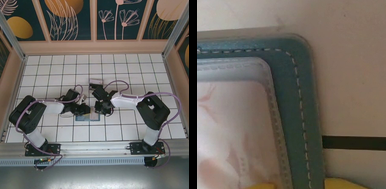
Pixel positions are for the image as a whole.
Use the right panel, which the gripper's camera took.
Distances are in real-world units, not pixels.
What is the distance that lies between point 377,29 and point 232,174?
0.185 ft

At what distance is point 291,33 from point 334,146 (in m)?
0.032

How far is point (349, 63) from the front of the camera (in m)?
0.077

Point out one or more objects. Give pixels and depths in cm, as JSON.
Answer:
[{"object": "card holder", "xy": [305, 122], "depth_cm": 8.4}]

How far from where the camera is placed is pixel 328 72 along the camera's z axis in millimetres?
80

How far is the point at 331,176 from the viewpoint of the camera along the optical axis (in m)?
0.093

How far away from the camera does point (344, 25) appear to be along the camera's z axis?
7.4cm

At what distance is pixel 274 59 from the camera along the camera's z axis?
80mm

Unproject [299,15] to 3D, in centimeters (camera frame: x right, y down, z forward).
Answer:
(0.2, -1.8, 7.6)

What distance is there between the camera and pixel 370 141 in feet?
0.279

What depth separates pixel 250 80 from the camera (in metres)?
0.084

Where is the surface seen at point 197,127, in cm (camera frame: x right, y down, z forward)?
(-2.6, 0.9, 9.3)

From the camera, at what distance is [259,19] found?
7.9 cm
